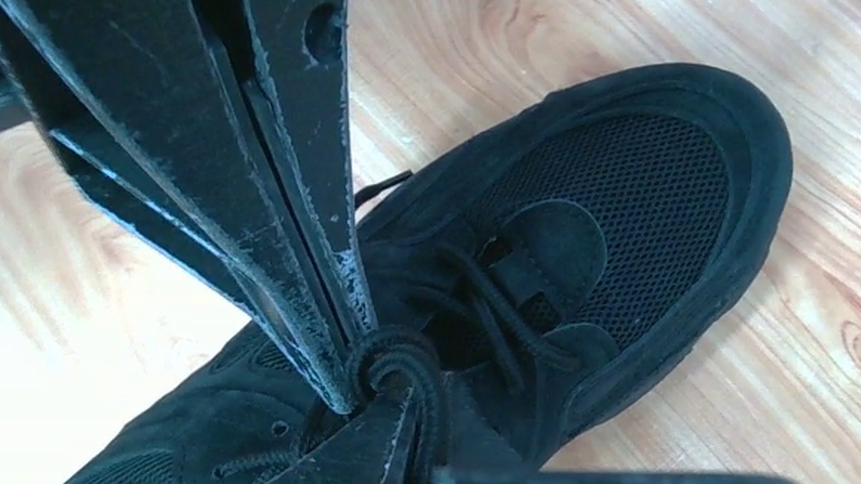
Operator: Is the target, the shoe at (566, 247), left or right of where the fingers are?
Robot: right
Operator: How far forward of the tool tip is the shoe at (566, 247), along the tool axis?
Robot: 3.2 cm
